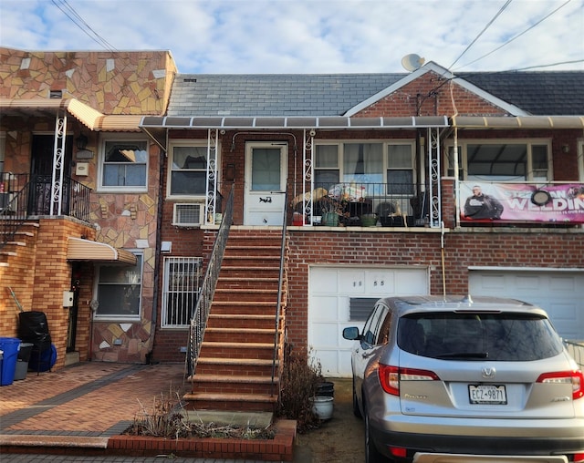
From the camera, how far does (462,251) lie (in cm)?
997

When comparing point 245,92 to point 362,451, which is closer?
point 362,451

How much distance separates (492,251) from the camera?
391 inches

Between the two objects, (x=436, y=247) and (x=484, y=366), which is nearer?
(x=484, y=366)

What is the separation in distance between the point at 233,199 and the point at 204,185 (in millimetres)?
986

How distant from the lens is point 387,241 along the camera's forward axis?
32.9ft

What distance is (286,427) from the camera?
5832 millimetres

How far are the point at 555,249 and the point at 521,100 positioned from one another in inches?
171

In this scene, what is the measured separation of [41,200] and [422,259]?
8523 mm

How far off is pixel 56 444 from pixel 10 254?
5298 millimetres

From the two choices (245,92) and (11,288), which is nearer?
(11,288)

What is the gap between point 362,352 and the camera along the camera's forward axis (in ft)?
18.5

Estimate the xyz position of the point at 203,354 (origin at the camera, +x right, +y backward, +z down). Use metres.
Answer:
(-1.30, -7.28, 1.81)

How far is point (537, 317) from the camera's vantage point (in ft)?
13.7

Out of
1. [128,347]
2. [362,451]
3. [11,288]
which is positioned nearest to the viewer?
[362,451]

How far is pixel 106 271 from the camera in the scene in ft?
38.5

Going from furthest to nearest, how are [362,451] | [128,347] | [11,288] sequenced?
[128,347]
[11,288]
[362,451]

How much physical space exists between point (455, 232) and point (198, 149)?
20.9 feet

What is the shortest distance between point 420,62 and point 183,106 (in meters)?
6.02

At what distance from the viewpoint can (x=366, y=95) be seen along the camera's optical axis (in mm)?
12867

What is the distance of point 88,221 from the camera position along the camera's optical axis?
11.7 metres

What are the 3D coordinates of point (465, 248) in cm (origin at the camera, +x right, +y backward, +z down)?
(351, -997, 34)

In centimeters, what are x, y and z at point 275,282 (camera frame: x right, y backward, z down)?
(-31, -898, 92)
